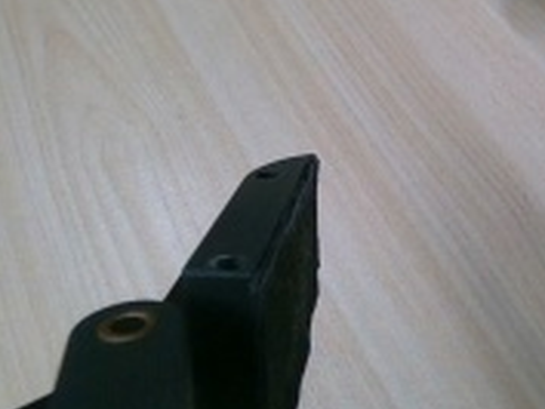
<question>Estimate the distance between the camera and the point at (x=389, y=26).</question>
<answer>19.2 cm</answer>
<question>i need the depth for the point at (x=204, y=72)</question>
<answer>21.2 cm</answer>
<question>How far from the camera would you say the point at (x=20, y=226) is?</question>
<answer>22.2 cm</answer>
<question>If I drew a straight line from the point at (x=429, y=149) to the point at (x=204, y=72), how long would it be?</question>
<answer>7.7 cm</answer>
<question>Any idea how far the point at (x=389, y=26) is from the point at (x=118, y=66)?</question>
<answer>9.0 cm</answer>
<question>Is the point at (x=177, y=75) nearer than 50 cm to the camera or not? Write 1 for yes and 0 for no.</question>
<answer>1</answer>
